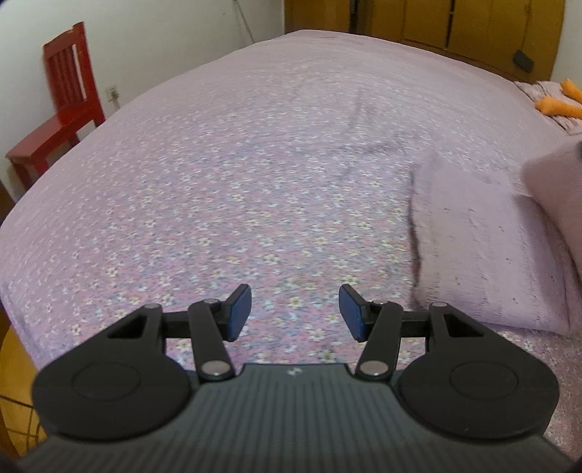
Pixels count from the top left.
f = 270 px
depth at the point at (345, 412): 1.8 in
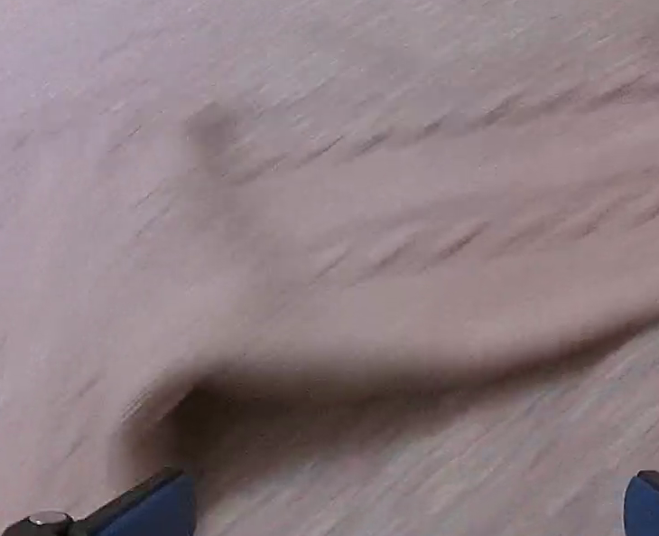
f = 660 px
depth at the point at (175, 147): 11.7 in
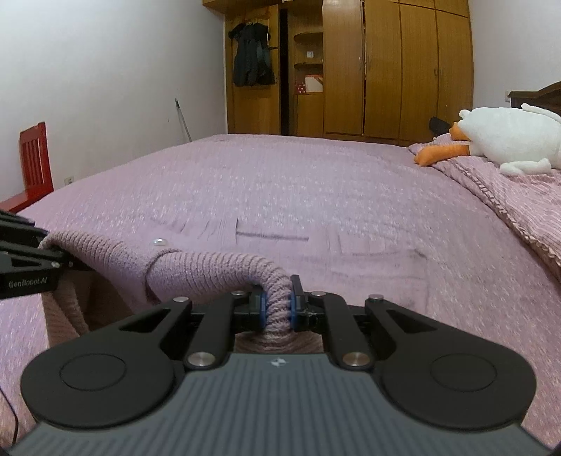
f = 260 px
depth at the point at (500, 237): 16.8 in
